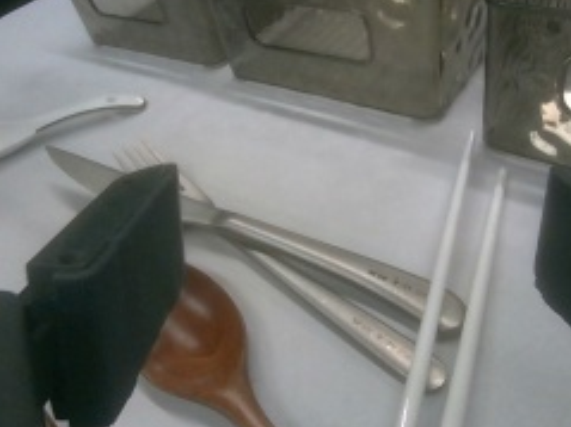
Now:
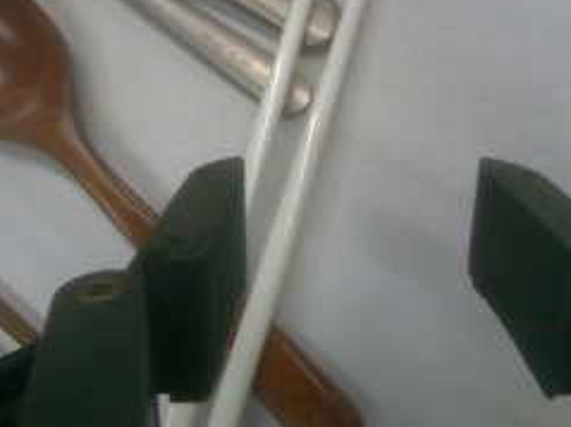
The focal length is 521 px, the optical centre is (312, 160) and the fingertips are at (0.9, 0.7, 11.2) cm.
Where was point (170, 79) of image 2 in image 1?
[324, 357]
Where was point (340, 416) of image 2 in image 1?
out of view
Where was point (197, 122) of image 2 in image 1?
[346, 395]
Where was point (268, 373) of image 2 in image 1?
out of view
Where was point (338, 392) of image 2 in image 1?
out of view
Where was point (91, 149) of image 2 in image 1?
[260, 411]
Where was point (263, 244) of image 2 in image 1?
out of view
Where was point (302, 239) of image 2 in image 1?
out of view
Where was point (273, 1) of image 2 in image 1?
[410, 296]
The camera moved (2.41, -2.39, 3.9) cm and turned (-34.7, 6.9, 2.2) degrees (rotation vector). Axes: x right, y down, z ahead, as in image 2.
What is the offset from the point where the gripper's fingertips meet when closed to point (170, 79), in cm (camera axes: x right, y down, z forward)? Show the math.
Same point in image 1: (324, 357)
Lens distortion: small
Corrected for the turn = (324, 357) rotated by (34.7, -6.9, -2.2) degrees = (261, 31)
Parallax in x = 261 - 170 = 91 px
Pixels from centre = 261 - 312 = -51 px
Depth = (focal length · move right - pixels from centre · move ahead) / parallax = (521 · 2.41 - (-51) · 3.9) / 91 = (1255.61 - (-198.9)) / 91 = 1454.51 / 91 = 16.0 cm
Right of the camera = (x - centre x) · depth / focal length = (170 - 312) · 16.0 / 521 = -4.4 cm
Down from the camera = (y - centre y) · depth / focal length = (79 - 160) · 16.0 / 521 = -2.5 cm
From the fingertips = (right, down, depth) - fingertips = (-4.4, -2.5, 16.0) - (0.9, 0.7, 11.2) = (-5.3, -3.2, 4.8) cm
If I closed now, would that point be between the fingertips? no
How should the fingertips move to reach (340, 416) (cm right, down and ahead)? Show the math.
Same point in image 1: out of view, so can't triangulate
Estimated depth ≈ 12.3 cm
Right of the camera = (x - centre x) · depth / focal length = (340 - 312) · 12.3 / 521 = 0.7 cm
Down from the camera = (y - centre y) · depth / focal length = (416 - 160) · 12.3 / 521 = 6.0 cm
From the fingertips = (right, down, depth) - fingertips = (0.7, 6.0, 12.3) - (0.9, 0.7, 11.2) = (-0.2, 5.3, 1.1) cm
If I closed now, would that point be between the fingertips? no
